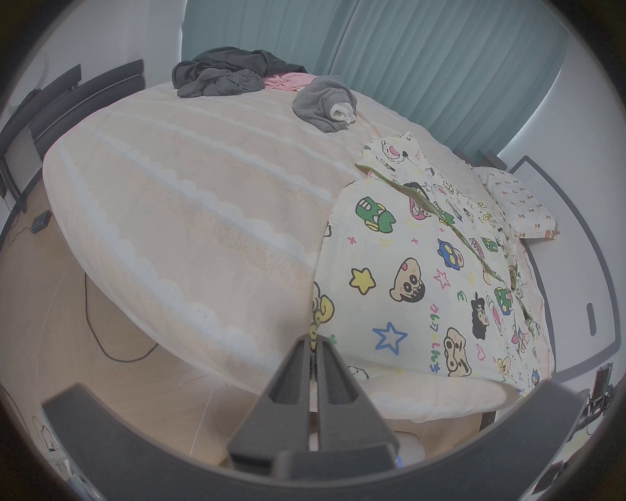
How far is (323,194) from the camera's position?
0.175 meters

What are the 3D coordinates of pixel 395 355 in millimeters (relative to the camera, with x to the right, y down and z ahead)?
(60, 76, 102)

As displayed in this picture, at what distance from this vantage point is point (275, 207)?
148 mm

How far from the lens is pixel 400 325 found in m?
0.113

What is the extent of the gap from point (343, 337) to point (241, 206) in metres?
0.130

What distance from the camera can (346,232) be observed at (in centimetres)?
14.4

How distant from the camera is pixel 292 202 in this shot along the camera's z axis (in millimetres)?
157

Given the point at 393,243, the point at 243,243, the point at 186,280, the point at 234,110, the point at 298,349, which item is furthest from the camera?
the point at 234,110

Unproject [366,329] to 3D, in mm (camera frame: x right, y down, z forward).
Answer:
(38, 54, 107)

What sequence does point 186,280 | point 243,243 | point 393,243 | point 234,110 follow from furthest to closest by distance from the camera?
point 234,110, point 393,243, point 243,243, point 186,280

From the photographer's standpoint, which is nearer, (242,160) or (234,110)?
(242,160)

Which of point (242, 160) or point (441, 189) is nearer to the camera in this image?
point (242, 160)

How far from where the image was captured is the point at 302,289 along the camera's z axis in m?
0.118

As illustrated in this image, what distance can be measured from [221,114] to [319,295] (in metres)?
0.332

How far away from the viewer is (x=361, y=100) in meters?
0.677

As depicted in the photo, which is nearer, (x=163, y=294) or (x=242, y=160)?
(x=163, y=294)

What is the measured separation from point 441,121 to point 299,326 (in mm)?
1836

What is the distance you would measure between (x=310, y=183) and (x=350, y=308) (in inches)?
5.30

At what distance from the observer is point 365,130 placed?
348mm

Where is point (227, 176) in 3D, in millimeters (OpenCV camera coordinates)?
(-85, -74, 151)

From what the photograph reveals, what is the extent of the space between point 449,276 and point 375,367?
0.134 m

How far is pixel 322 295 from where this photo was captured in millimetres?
113

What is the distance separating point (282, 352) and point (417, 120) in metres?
1.790
